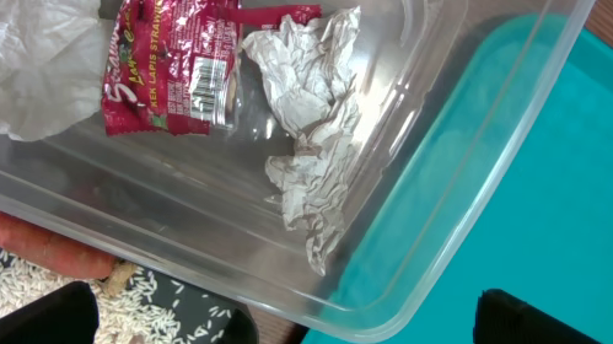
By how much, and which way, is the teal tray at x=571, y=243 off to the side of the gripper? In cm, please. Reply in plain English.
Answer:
Lining my fingers up with the teal tray at x=571, y=243 takes a sideways move of 20.5 centimetres right.
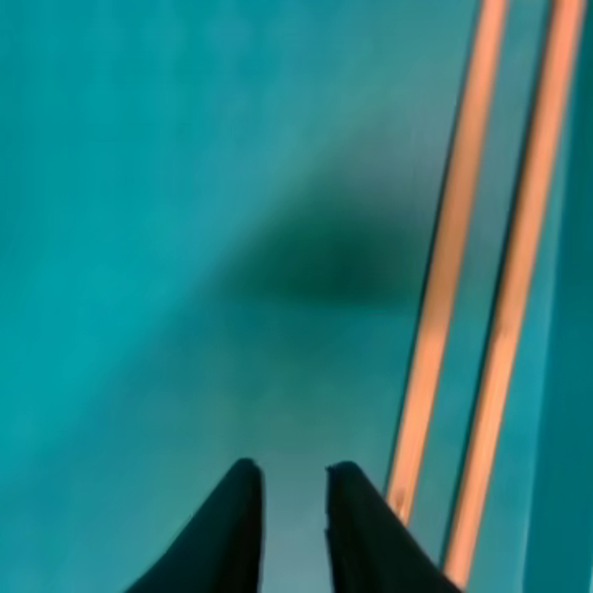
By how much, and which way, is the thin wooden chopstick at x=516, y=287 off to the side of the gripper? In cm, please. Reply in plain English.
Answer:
Lining my fingers up with the thin wooden chopstick at x=516, y=287 takes a sideways move of 5.8 centimetres right.
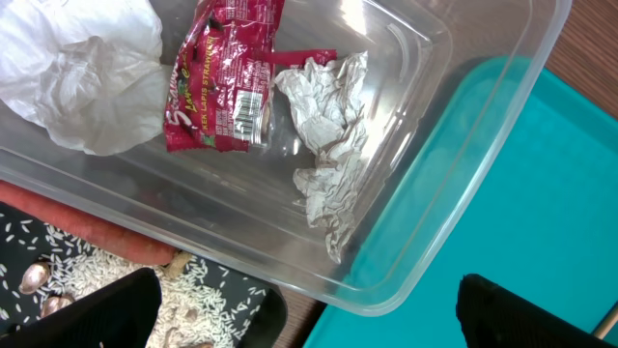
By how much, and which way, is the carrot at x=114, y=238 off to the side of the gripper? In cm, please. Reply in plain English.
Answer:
Lining my fingers up with the carrot at x=114, y=238 takes a sideways move of 12.8 centimetres left.
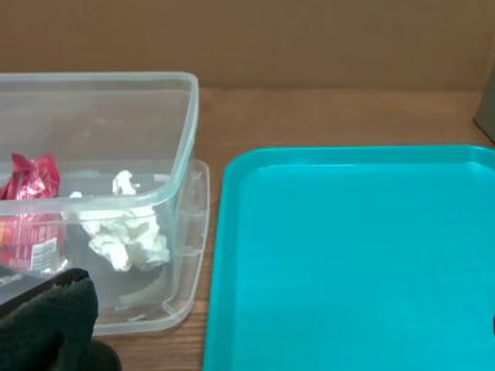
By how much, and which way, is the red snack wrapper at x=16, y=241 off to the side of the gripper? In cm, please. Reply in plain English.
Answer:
Lining my fingers up with the red snack wrapper at x=16, y=241 takes a sideways move of 17.7 centimetres left.
